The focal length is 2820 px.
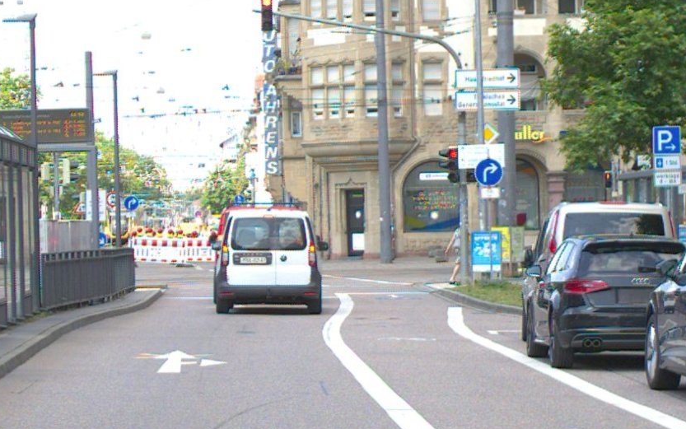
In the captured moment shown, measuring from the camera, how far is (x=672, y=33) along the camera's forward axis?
57.1 m

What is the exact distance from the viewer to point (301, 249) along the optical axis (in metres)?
48.1

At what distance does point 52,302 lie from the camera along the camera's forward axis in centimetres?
4040

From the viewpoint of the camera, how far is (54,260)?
41.3 metres

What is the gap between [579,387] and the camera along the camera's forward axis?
87.1 feet

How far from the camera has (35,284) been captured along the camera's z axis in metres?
37.5
